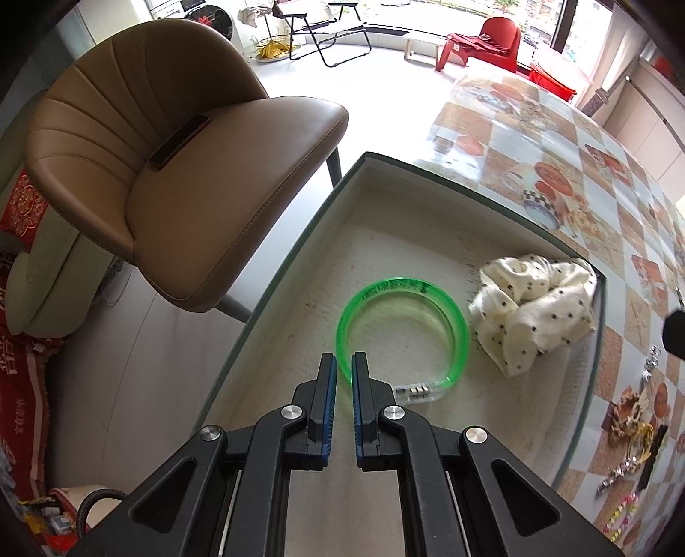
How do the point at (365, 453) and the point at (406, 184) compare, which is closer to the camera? the point at (365, 453)
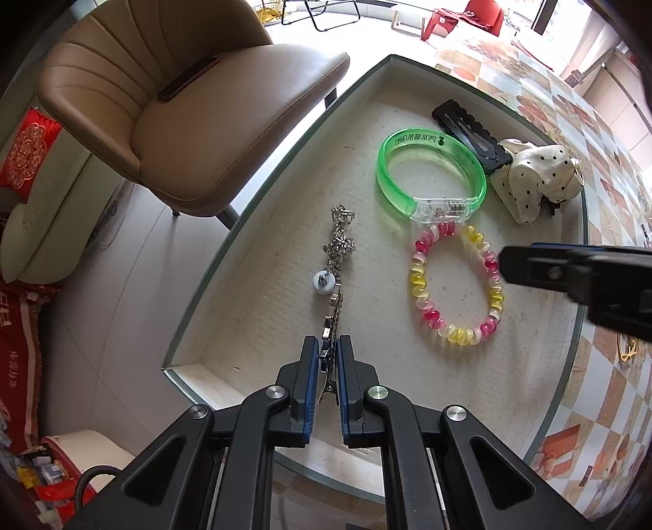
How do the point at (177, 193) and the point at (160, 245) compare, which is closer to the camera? the point at (177, 193)
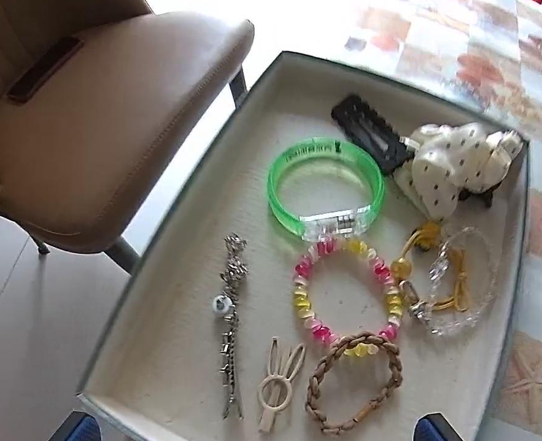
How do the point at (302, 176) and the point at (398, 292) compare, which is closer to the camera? the point at (398, 292)
